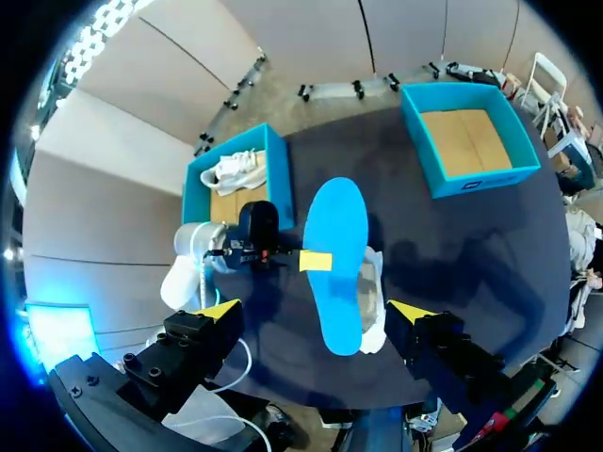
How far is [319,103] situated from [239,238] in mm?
1714

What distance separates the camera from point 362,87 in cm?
134.9

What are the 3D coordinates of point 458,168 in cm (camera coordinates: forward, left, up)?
(45.1, -42.2, 18.7)

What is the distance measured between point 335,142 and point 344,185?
1.283 ft

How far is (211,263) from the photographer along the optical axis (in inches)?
12.30

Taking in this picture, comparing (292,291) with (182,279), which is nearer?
(182,279)

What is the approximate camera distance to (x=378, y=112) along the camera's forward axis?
21.74 inches

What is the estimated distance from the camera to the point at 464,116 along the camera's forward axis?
0.446m

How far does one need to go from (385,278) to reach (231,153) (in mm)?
628

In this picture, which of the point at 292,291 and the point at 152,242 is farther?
the point at 152,242

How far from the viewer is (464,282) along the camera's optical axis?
0.421 meters

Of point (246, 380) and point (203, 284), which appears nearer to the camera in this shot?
point (203, 284)

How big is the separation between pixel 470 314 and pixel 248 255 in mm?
591

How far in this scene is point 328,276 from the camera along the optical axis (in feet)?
0.835

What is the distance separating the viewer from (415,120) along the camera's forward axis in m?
0.404

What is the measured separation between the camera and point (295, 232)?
0.593 m

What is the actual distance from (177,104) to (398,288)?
235.0cm

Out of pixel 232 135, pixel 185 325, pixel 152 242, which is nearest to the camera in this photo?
pixel 185 325

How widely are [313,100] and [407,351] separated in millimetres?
1956

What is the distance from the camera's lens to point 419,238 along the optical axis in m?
0.480

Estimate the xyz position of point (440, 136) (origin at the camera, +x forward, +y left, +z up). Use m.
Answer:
(0.474, -0.390, 0.297)

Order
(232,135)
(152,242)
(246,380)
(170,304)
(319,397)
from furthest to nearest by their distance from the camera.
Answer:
(232,135)
(152,242)
(246,380)
(319,397)
(170,304)

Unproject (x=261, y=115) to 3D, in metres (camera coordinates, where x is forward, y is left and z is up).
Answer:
(1.725, 0.543, 1.188)
